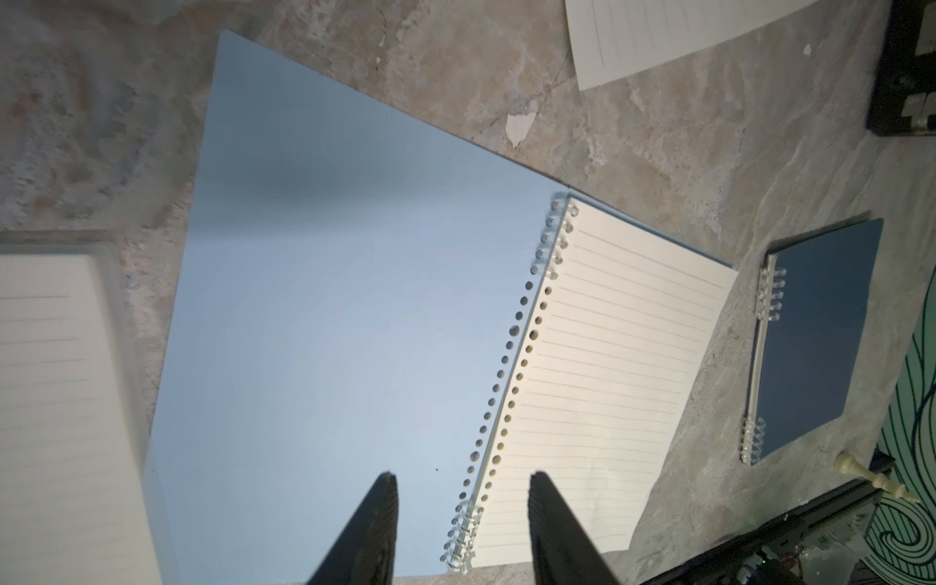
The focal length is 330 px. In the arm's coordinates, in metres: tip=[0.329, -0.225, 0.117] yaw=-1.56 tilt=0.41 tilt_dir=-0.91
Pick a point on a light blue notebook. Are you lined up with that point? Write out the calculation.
Light blue notebook: pixel (328, 304)
Spot straight below the gripper: (403, 348)
Error right in the picture ≈ -0.039 m
Error up in the picture ≈ 0.028 m
Picture right, in the arm's axes = (cos(yaw), sin(yaw)) = (cos(-1.56), sin(-1.56)) = (0.011, -1.000)
Picture up, in the arm's axes = (-sin(yaw), cos(yaw)) = (1.000, 0.011)
Move = error right * picture right + error up * picture up = -0.039 * (0.011, -1.000) + 0.028 * (1.000, 0.011) = (0.028, 0.039) m
New position = tip + move = (0.329, -0.225) + (0.028, 0.039) = (0.357, -0.186) m
Distance to move = sqrt(0.028^2 + 0.039^2) = 0.048 m
Lined up (within 0.02 m)? 0.048 >= 0.02, so no
